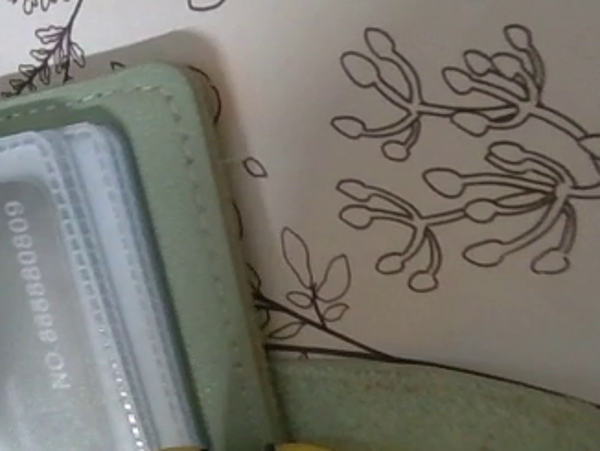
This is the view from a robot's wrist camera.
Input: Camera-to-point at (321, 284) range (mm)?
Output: 90
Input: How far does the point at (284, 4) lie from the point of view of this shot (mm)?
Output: 80
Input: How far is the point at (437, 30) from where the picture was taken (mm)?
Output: 76
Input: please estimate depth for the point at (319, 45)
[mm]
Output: 81
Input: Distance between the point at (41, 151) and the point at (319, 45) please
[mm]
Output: 39
